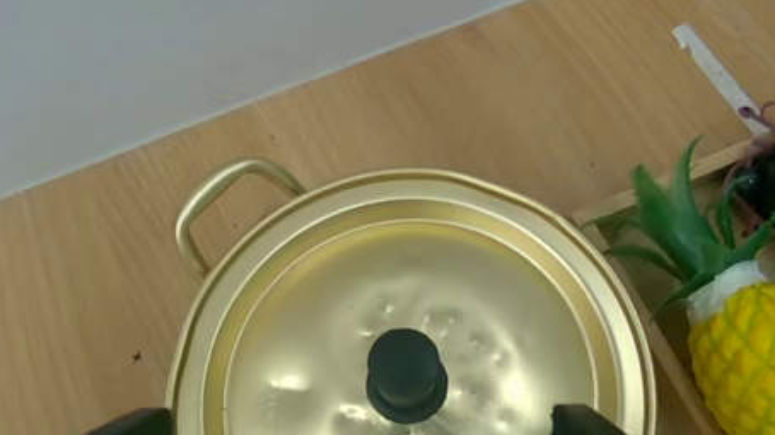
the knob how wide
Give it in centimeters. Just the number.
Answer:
2.5
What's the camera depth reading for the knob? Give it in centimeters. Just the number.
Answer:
20.8
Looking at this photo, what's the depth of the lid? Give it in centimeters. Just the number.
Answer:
22.4
